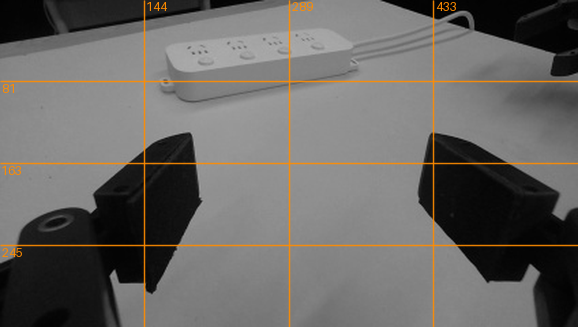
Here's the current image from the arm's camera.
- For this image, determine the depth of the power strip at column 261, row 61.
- 0.292 m
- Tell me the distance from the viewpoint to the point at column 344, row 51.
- 0.335 m
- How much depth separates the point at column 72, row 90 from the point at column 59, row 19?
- 1.087 m
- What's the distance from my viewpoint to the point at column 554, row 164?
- 0.262 m
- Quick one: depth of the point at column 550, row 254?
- 0.066 m
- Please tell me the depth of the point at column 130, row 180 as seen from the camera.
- 0.073 m
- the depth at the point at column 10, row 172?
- 0.208 m
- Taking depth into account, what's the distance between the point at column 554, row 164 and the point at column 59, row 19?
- 1.849 m
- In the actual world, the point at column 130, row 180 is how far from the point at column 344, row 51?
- 0.310 m
